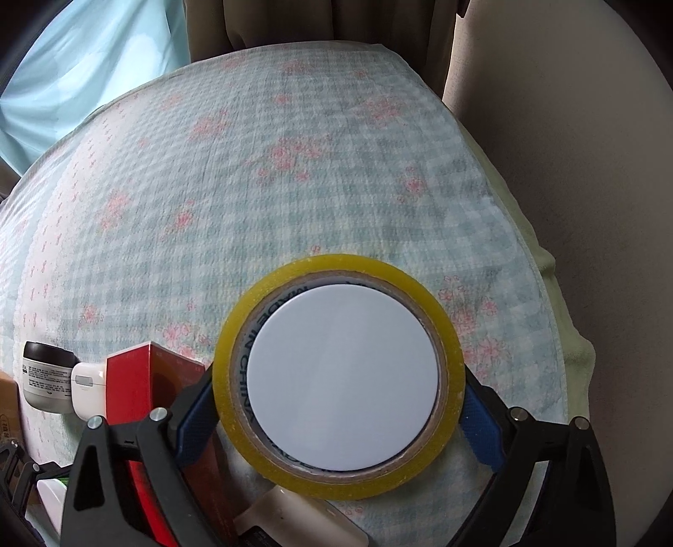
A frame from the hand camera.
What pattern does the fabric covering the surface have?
It has a pale blue and white checked pattern with scattered pink flowers.
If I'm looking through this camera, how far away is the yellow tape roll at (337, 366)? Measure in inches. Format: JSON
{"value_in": 3.2}
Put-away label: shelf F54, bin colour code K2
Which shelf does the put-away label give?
F54
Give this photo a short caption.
Gripper holding a roll of tape over a bed
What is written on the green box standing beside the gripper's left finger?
The box there is red, not green.
